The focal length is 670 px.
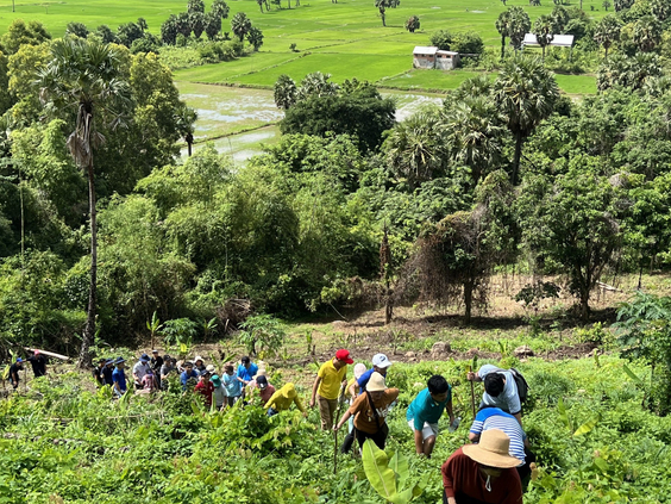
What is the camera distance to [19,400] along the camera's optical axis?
12.4m

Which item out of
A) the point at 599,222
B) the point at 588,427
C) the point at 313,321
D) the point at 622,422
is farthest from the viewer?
the point at 313,321

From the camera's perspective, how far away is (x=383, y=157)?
44813 millimetres

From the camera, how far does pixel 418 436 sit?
8010 millimetres

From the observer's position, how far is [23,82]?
3871cm

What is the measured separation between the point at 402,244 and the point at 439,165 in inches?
479

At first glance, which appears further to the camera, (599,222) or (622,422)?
(599,222)

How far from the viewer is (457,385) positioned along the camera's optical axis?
12845 mm

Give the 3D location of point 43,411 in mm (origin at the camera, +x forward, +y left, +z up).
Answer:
(12186, 5410, -2952)

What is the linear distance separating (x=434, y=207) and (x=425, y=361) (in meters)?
13.2

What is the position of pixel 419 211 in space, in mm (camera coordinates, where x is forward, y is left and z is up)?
(30681, -3845, 1860)

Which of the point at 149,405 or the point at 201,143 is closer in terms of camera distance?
the point at 149,405

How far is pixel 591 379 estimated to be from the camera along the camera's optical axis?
1294 cm

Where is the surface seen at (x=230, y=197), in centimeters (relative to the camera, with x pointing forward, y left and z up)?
(2621, 417, 217)

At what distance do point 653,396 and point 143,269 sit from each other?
17.9 meters

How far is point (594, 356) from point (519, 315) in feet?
24.5

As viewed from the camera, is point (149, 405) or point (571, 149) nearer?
point (149, 405)

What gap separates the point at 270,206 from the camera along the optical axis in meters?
26.2

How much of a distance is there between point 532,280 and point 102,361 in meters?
16.4

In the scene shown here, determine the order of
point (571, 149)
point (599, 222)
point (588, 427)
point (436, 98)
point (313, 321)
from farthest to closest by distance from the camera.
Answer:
point (436, 98) > point (571, 149) > point (313, 321) > point (599, 222) > point (588, 427)

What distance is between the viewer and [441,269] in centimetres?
2324

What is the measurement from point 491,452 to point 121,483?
16.8ft

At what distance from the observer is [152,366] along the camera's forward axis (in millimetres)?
15461
